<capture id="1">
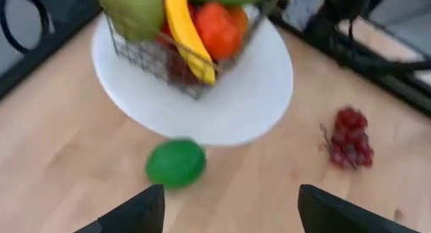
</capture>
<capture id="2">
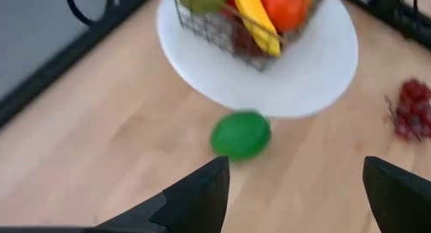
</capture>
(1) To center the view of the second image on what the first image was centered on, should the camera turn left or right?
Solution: right
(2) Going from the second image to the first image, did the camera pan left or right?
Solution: right
